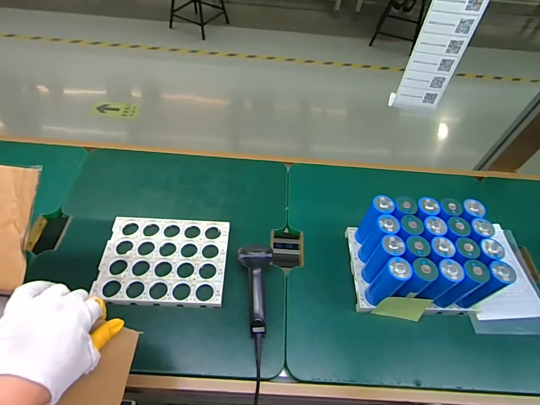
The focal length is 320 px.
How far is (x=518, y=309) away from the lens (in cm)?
67.6

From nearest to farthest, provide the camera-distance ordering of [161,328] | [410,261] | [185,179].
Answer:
1. [410,261]
2. [161,328]
3. [185,179]

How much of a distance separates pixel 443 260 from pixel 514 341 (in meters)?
0.239

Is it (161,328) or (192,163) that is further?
(192,163)

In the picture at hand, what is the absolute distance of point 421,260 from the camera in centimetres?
52.1

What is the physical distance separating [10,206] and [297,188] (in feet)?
1.844

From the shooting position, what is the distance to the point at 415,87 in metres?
0.408

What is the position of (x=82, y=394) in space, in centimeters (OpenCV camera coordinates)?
(-21.3, 21.9, 36.7)

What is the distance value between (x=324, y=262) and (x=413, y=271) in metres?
0.210

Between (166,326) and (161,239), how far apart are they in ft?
0.560

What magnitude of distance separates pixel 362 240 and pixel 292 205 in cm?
18.2

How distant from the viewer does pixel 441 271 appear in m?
0.511

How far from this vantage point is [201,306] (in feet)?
1.948

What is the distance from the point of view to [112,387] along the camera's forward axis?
388 millimetres

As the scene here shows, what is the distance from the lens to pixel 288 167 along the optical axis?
824mm

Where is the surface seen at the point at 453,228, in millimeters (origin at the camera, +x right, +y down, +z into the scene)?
(324, 46, 569)

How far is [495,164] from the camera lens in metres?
0.868

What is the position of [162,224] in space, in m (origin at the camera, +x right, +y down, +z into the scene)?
(-0.227, 0.047, 0.680)

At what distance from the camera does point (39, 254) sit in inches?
25.48

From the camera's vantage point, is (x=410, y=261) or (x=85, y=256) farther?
(x=85, y=256)

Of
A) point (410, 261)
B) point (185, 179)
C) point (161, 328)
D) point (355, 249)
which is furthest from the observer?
point (185, 179)

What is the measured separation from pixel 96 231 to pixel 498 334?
2.638ft

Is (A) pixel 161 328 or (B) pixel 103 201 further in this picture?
(B) pixel 103 201
